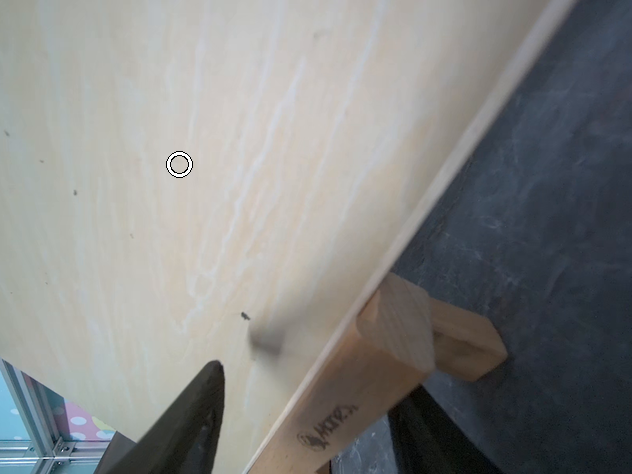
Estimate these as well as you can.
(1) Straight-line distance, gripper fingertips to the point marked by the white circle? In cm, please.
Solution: 7.9
